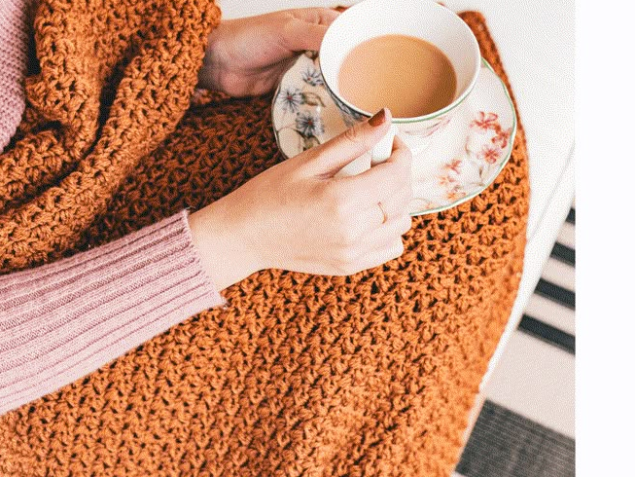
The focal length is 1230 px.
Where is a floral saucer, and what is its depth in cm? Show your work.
Location: (431, 167)
Edge pixels: (272, 105), (509, 155)
Apparent size = √((509 − 272)² + (155 − 105)²) = 242 px
Actual size ≈ 14.6 cm
Distance = focal length × actual size ÷ apparent size = 1230 × 14.6 ÷ 242 = 74.2 cm
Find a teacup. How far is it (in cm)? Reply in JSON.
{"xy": [402, 24], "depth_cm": 72.4}
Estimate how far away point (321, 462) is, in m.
0.730
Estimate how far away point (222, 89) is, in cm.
82.5
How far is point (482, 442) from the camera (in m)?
1.037
